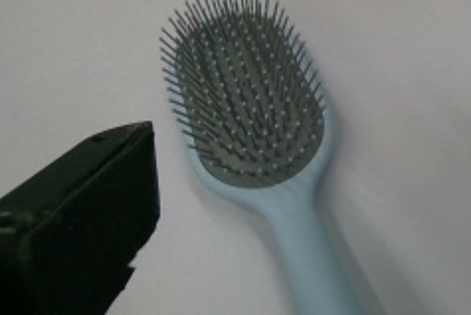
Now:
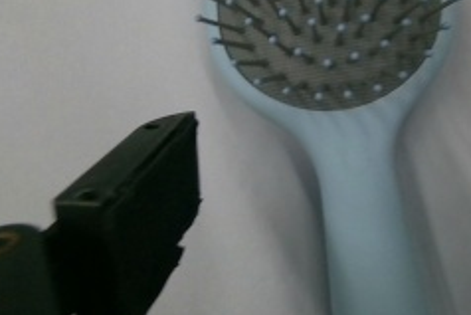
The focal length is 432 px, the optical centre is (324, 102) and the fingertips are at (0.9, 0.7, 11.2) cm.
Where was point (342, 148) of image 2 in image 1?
[282, 206]
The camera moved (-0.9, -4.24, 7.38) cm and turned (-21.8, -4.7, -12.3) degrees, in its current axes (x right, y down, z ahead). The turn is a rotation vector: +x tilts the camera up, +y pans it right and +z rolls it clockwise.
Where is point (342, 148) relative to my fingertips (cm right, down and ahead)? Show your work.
Same point in image 1: (282, 206)
Lens distortion: small
Without the rotation = (282, 206) rotated by (21.8, 4.7, 12.3) degrees = (315, 33)
Shift in y = 33 - 148 = -115 px
Pixels from centre = 33 - 102 = -69 px
Depth = (focal length * move down - pixels from centre * move ahead) / shift = (432 * (-4.24) - (-69) * 7.38) / (-115) = (-1831.68 - (-509.22)) / (-115) = -1322.46 / (-115) = 11.5 cm
Right of the camera = (x - centre x) * depth / focal length = (342 - 324) * 11.5 / 432 = 0.5 cm
Down from the camera = (y - centre y) * depth / focal length = (148 - 102) * 11.5 / 432 = 1.2 cm
From the fingertips = (right, down, depth) - fingertips = (0.5, 1.2, 11.5) - (0.9, 0.7, 11.2) = (-0.4, 0.5, 0.3) cm
Between the fingers? yes
